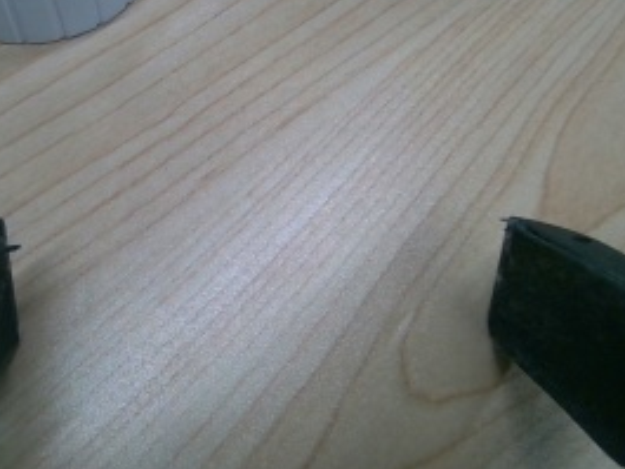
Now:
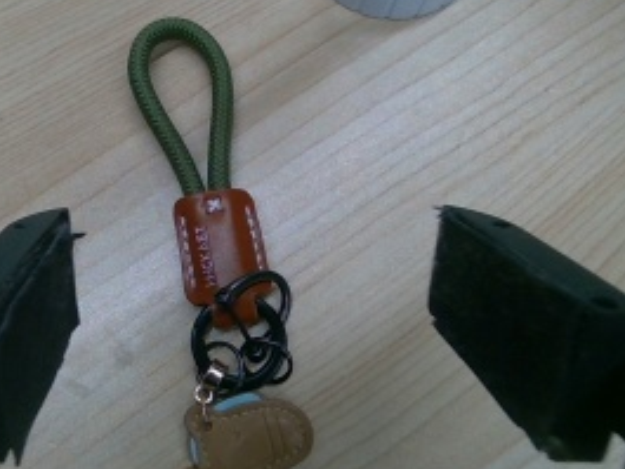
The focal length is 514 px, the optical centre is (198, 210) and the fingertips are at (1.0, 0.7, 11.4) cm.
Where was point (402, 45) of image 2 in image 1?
[41, 75]
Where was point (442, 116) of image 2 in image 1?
[87, 160]
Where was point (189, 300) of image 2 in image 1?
out of view
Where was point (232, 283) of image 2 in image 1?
out of view
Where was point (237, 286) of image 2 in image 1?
out of view
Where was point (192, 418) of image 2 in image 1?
out of view
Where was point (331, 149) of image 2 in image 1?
out of view
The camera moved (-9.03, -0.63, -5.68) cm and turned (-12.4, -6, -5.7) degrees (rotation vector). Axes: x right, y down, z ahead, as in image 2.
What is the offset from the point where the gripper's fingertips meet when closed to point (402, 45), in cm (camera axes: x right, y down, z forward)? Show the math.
In image 1: (41, 75)
Lens distortion: small
Without the rotation = (41, 75) rotated by (12.4, 6, 5.7) degrees = (108, -61)
Shift in x = 108 − 402 = -294 px
Pixels from centre = 108 − 198 = -90 px
Depth = (focal length × move right − pixels from centre × move ahead) ÷ shift = (514 × (-9.03) − (-90) × (-5.68)) ÷ (-294) = (-4641.42 − 511.2) ÷ (-294) = -5152.62 ÷ (-294) = 17.5 cm
Right of the camera = (x − centre x) × depth ÷ focal length = (402 − 198) × 17.5 ÷ 514 = 6.9 cm
Down from the camera = (y − centre y) × depth ÷ focal length = (45 − 210) × 17.5 ÷ 514 = -5.6 cm
Offset = (right, down, depth) − fingertips = (6.9, -5.6, 17.5) − (1.0, 0.7, 11.4) = (5.9, -6.3, 6.1) cm
Would closing now pinch that exact spot? no
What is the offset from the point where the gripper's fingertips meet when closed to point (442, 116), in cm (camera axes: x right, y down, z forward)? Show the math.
In image 1: (87, 160)
Lens distortion: small
Without the rotation = (87, 160) rotated by (12.4, 6, 5.7) degrees = (150, 37)
Shift in x = 150 − 442 = -292 px
Pixels from centre = 150 − 198 = -48 px
Depth = (focal length × move right − pixels from centre × move ahead) ÷ shift = (514 × (-9.03) − (-48) × (-5.68)) ÷ (-292) = (-4641.42 − 272.64) ÷ (-292) = -4914.06 ÷ (-292) = 16.8 cm
Right of the camera = (x − centre x) × depth ÷ focal length = (442 − 198) × 16.8 ÷ 514 = 8.0 cm
Down from the camera = (y − centre y) × depth ÷ focal length = (116 − 210) × 16.8 ÷ 514 = -3.1 cm
Offset = (right, down, depth) − fingertips = (8.0, -3.1, 16.8) − (1.0, 0.7, 11.4) = (7.0, -3.8, 5.4) cm
Would closing now pinch that exact spot? no
